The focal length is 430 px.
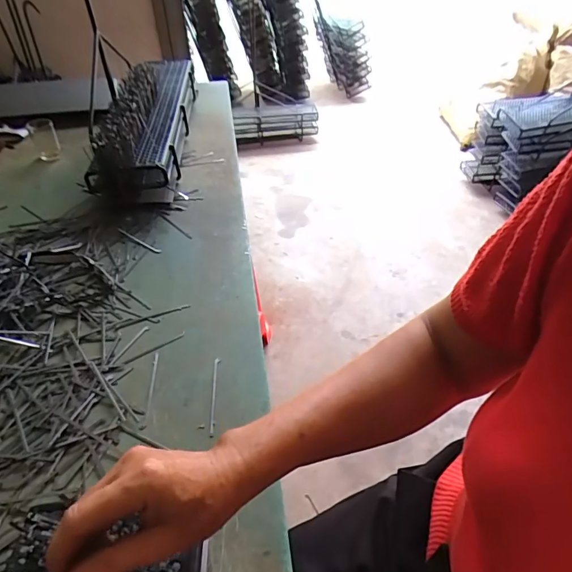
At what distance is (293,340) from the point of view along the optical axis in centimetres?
140.2

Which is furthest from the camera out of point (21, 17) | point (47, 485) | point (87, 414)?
point (21, 17)

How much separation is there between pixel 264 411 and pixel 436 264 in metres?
1.37

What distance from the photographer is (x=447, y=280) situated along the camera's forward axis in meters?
1.71

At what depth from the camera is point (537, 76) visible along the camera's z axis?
7.750 feet

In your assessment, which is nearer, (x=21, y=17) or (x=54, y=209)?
(x=54, y=209)

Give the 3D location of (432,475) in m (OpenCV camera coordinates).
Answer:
(0.149, 0.192, 0.442)

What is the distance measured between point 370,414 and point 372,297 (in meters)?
1.23

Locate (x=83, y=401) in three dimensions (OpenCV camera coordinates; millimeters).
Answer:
(-247, 141, 531)

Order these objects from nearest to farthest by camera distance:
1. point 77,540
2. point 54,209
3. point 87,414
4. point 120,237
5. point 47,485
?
point 77,540, point 47,485, point 87,414, point 120,237, point 54,209

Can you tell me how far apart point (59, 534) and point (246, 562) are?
21.7cm

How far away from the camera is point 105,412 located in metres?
0.52

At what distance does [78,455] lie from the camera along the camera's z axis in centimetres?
48.3

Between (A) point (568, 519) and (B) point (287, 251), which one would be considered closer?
(A) point (568, 519)

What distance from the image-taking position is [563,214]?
238mm

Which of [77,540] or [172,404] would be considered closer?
[77,540]

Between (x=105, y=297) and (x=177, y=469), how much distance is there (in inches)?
18.18

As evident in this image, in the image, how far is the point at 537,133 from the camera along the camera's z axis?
169.1cm

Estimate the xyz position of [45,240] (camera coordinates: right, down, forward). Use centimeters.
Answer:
(-43.4, -8.1, 78.3)

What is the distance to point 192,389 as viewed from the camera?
54.4 cm

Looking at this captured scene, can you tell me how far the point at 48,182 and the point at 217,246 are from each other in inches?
18.28

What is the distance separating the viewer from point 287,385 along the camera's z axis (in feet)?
4.10

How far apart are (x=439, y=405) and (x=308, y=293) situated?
1.20m
